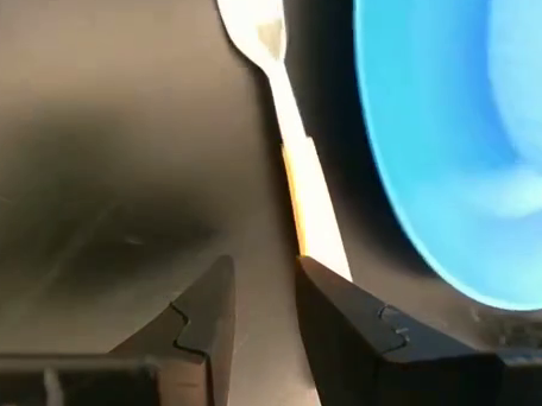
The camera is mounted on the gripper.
**Estimate the true distance between the point at (225, 80) and the point at (151, 219).**
0.051 meters.

**What's the depth of the point at (275, 65) in this frame?**
0.129 meters.

**0.09 meters: is the point at (134, 313) farther than that from the camera? True or false?**
True.

**please estimate depth for the point at (322, 247)**
0.147 meters.

**In this image, which is closer: the point at (499, 272) or the point at (107, 298)?**
The point at (107, 298).

**camera to the point at (225, 80) distance pls**
0.126 meters.

**Determine whether the point at (151, 219) is positioned at a distance of less than 0.2 meters from the camera. True or false?**
True.

